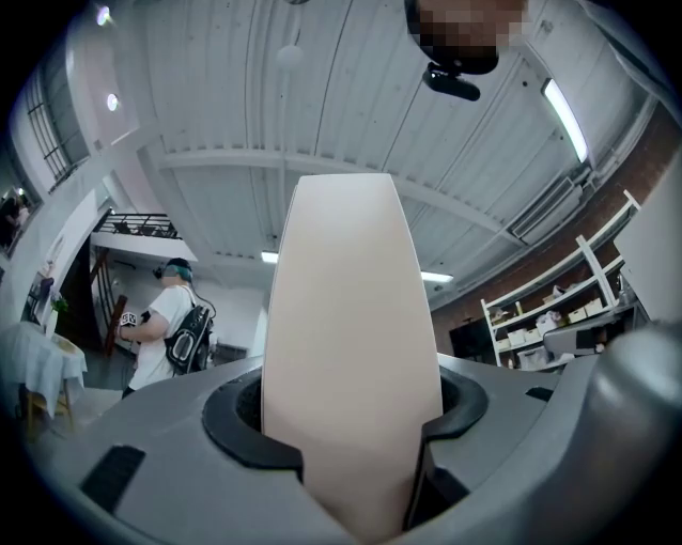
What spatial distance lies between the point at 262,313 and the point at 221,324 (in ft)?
3.21

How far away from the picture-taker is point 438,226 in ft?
7.11

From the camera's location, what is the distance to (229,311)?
129.58 inches

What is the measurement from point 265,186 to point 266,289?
9.464ft

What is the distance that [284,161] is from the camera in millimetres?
1289

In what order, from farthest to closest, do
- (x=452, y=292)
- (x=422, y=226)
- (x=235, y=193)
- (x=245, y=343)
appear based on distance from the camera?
(x=452, y=292), (x=245, y=343), (x=422, y=226), (x=235, y=193)

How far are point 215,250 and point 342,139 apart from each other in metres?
2.94

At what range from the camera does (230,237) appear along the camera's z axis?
2416mm

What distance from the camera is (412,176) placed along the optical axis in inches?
61.85

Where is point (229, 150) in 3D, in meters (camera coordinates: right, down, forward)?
(-1.152, -1.252, 1.236)

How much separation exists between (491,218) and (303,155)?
2.75m

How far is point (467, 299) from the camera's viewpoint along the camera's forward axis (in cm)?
336.8

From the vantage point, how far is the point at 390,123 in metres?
1.12

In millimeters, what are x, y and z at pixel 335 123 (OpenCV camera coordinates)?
(-61, -1349, 1156)

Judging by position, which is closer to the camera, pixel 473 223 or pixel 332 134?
pixel 332 134

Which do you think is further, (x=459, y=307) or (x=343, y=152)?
(x=459, y=307)

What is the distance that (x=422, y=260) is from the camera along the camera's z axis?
291.5 cm

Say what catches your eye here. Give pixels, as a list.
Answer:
- board [351,318]
